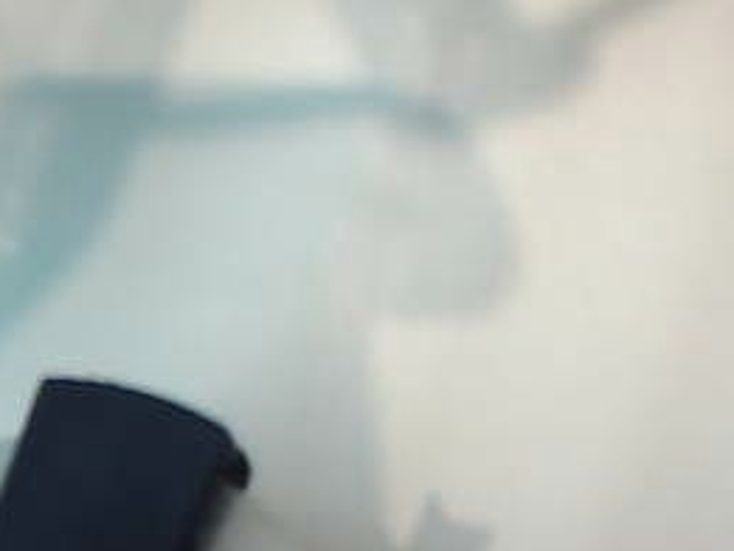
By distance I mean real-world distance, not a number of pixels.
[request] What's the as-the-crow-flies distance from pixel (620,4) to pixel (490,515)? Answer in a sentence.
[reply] The segment joining pixel (620,4) and pixel (490,515) has a length of 6.0 cm.
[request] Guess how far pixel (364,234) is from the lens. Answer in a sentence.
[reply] From the lens, pixel (364,234) is about 13.7 cm away.
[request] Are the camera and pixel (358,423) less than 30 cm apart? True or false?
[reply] True
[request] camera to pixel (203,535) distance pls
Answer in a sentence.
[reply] From the viewpoint of this photo, pixel (203,535) is 10.0 cm away.
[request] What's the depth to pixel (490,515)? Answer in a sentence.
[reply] The estimated depth of pixel (490,515) from the camera is 13.1 cm.
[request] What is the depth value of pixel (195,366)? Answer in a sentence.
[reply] The photo places pixel (195,366) at a depth of 13.2 cm.
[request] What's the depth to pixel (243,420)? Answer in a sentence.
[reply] In camera coordinates, pixel (243,420) has a depth of 13.1 cm.
